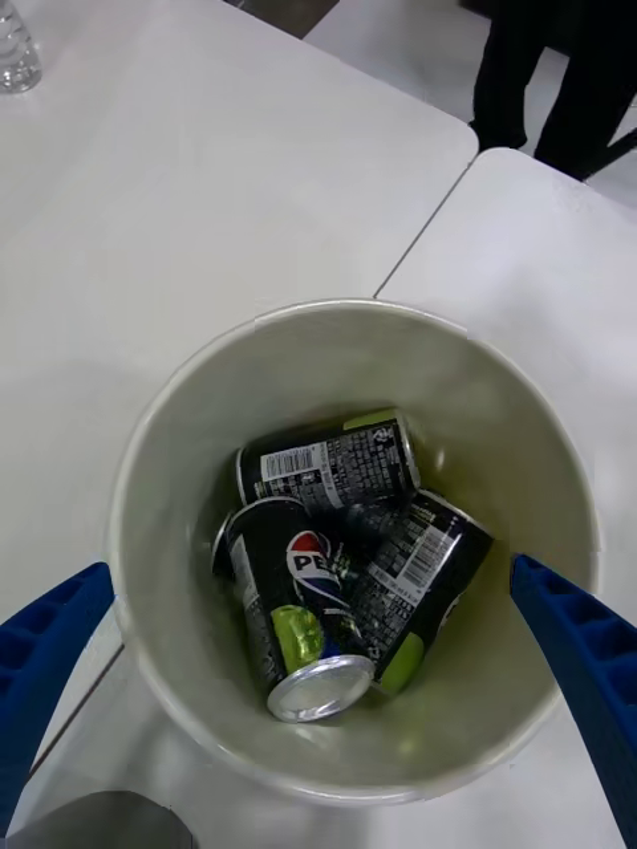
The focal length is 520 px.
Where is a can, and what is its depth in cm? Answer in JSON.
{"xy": [309, 653], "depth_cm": 22.6}
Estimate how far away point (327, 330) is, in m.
0.265
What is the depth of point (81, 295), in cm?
50.6
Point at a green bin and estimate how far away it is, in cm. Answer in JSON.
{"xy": [161, 437], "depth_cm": 23.7}
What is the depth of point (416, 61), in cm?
181.6
